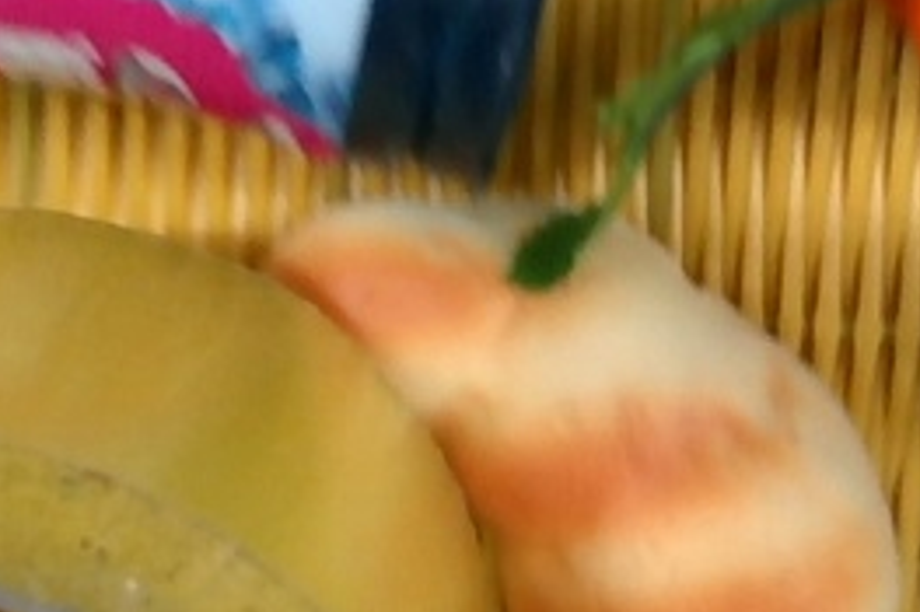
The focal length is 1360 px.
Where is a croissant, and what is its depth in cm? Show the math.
Location: (676, 494)
Edge pixels: (497, 571), (822, 385)
Apparent size = √((822 - 497)² + (571 - 385)²) = 374 px
Actual size ≈ 4.7 cm
Distance from the camera = focal length × actual size / apparent size = 1360 × 4.7 / 374 = 17.1 cm
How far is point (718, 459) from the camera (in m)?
0.157
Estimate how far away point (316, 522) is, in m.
0.125
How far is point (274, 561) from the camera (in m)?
0.116
